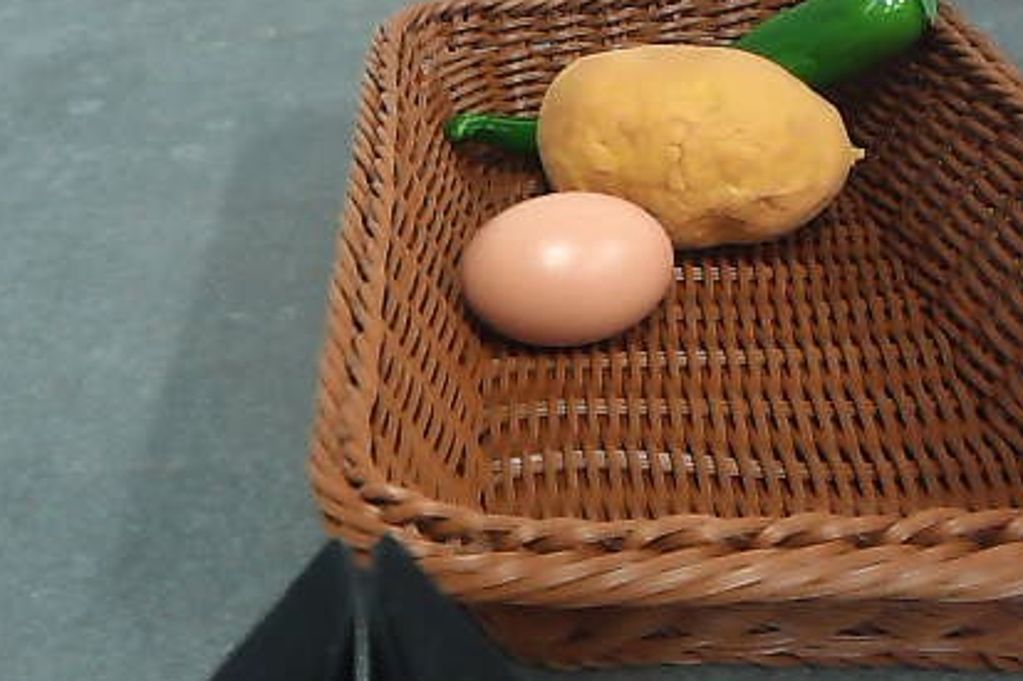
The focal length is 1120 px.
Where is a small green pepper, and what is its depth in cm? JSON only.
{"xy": [840, 26], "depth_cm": 36.9}
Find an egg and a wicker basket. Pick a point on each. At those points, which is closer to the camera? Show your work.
Egg: at (565, 266), depth ≈ 30.3 cm
Wicker basket: at (717, 560), depth ≈ 19.2 cm
Depths: 19.2 < 30.3
Closer to the camera: wicker basket
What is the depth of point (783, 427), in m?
0.291
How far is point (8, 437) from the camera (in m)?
0.333
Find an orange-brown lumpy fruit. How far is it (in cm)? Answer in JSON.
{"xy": [697, 144], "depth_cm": 32.6}
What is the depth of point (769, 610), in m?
0.218
